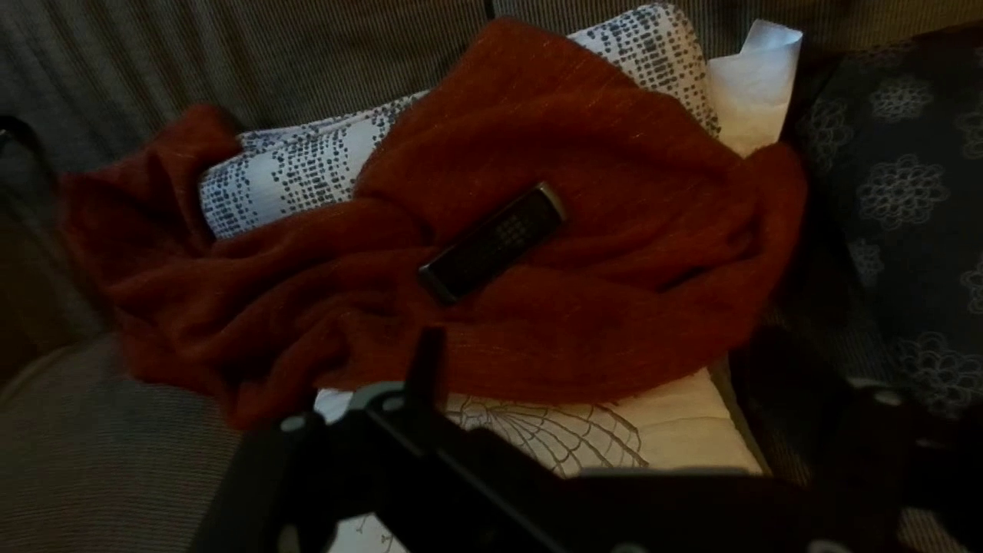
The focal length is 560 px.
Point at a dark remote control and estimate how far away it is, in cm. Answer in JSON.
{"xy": [476, 259], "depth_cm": 55.8}
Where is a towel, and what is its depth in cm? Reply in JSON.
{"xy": [281, 312], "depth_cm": 57.7}
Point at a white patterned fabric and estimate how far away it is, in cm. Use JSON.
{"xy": [292, 173], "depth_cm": 59.7}
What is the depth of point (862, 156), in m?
0.586
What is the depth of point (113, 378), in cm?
79.2
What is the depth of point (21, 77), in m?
0.710
